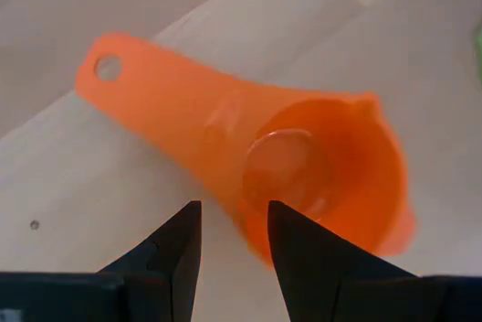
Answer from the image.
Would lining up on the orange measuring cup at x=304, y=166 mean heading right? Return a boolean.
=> true
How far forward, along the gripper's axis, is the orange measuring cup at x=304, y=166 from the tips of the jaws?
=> 3.0 cm
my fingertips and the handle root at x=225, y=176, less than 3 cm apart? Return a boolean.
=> true
